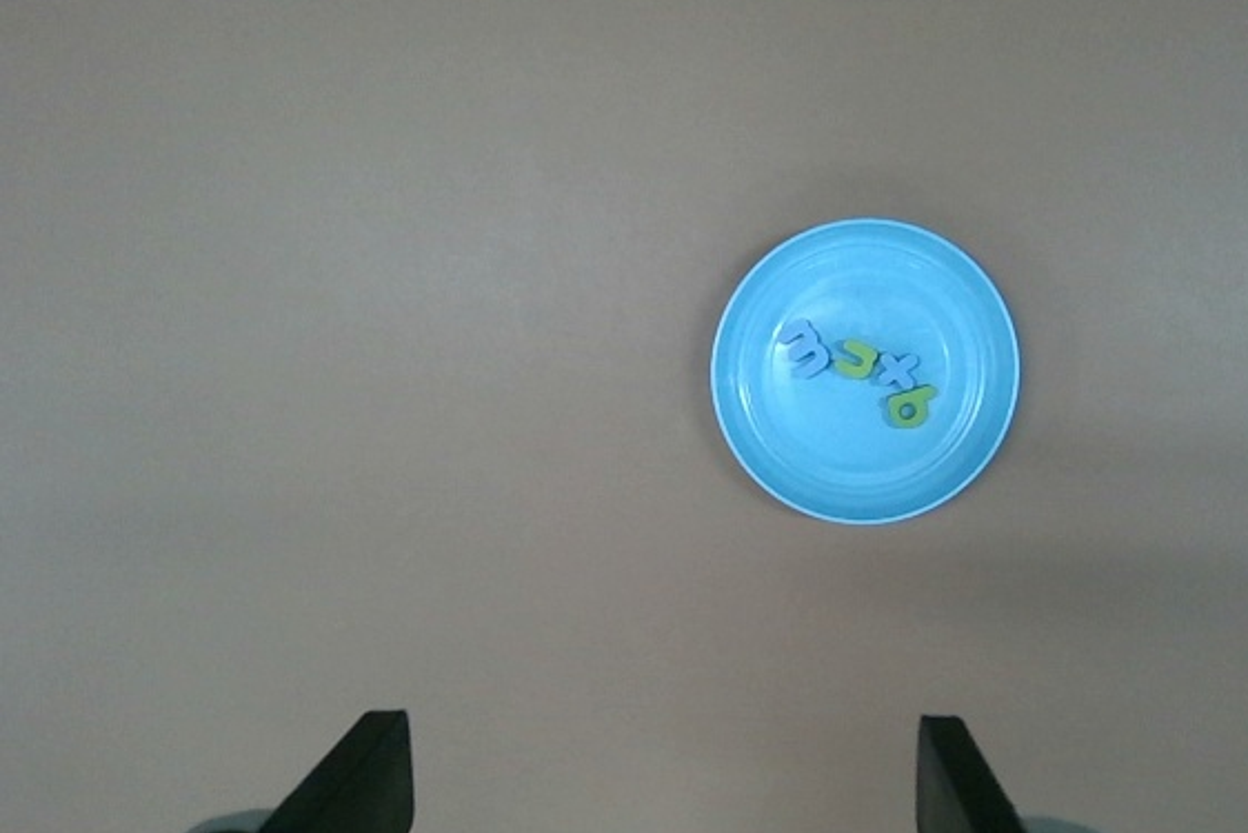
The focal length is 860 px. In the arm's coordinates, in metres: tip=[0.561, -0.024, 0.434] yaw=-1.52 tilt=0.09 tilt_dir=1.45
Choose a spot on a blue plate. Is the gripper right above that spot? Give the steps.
Blue plate: at (867, 360)
Where the gripper would land: (758, 480)
Error right in the picture ≈ 0.075 m
Error up in the picture ≈ 0.081 m
Picture right, in the arm's axes = (cos(yaw), sin(yaw)) = (cos(-1.52), sin(-1.52)) = (0.051, -0.999)
Picture up, in the arm's axes = (-sin(yaw), cos(yaw)) = (0.999, 0.051)
Move = error right × picture right + error up × picture up = 0.075 × (0.051, -0.999) + 0.081 × (0.999, 0.051) = (0.085, -0.071) m
Goal = tip + move = (0.561, -0.024) + (0.085, -0.071) = (0.646, -0.095) m
Distance to move = √(0.085² + (-0.071)²) = 0.111 m
Lined up (within 0.02 m)? 0.111 ≥ 0.02, so no
